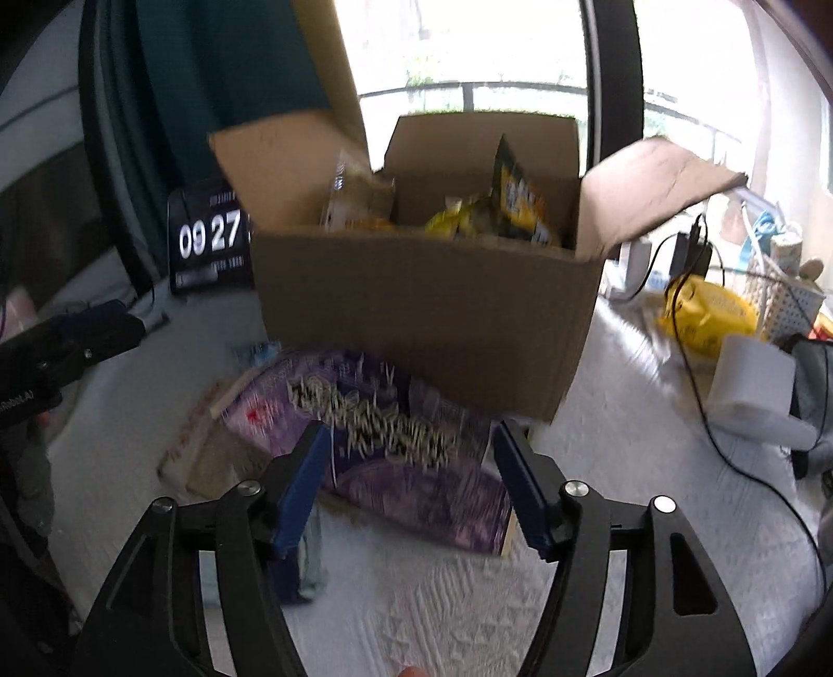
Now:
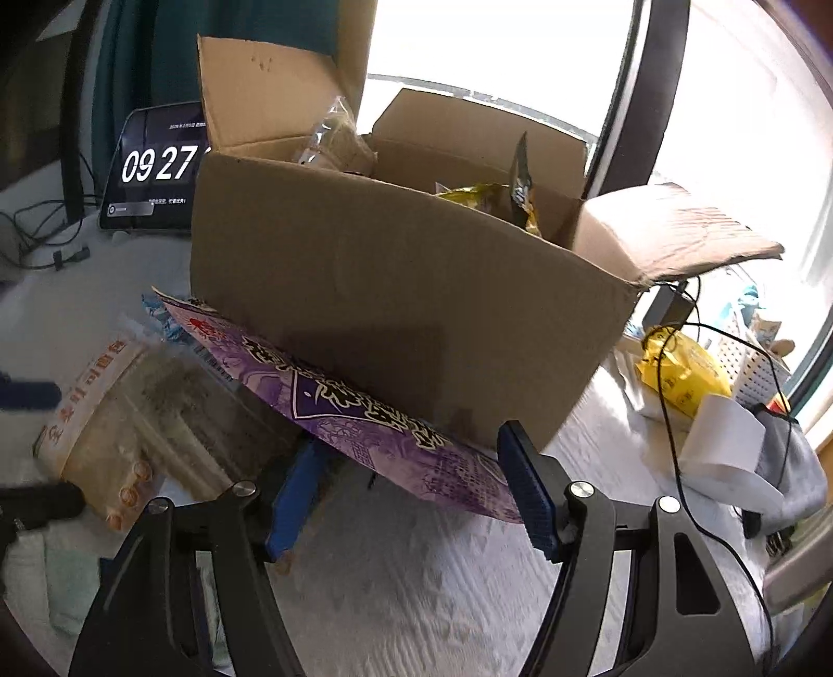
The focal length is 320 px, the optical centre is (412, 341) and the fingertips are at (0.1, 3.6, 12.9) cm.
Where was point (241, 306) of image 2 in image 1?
[308, 340]
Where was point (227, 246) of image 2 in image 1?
[288, 299]
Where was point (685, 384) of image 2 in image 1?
[706, 329]
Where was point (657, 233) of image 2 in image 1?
[632, 194]
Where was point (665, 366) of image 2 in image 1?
[680, 317]
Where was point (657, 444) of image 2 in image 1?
[688, 392]
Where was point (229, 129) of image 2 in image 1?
[260, 208]
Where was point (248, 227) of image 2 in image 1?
[299, 284]
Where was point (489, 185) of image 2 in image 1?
[478, 198]
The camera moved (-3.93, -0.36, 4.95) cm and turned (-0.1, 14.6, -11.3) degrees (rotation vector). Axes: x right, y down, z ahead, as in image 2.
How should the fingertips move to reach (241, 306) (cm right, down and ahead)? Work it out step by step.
Same point in image 1: (308, 340)
Lens distortion: too large to triangulate
Depth ~ 17.4 cm
Right of the camera ~ -10.4 cm
Down from the camera ~ -2.1 cm
Offset = (right, down, depth) - fingertips = (-10.4, -2.1, 17.4) - (0.1, 3.6, 12.9) = (-10.5, -5.7, 4.5) cm
Between the fingers? no
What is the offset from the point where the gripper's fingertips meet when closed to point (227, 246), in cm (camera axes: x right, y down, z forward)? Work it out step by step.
Same point in image 1: (288, 299)
Lens distortion: too large to triangulate
Depth ~ 16.0 cm
Right of the camera ~ -10.9 cm
Down from the camera ~ -5.6 cm
Offset = (right, down, depth) - fingertips = (-10.9, -5.6, 16.0) - (0.1, 3.6, 12.9) = (-11.0, -9.2, 3.1) cm
Between the fingers? no
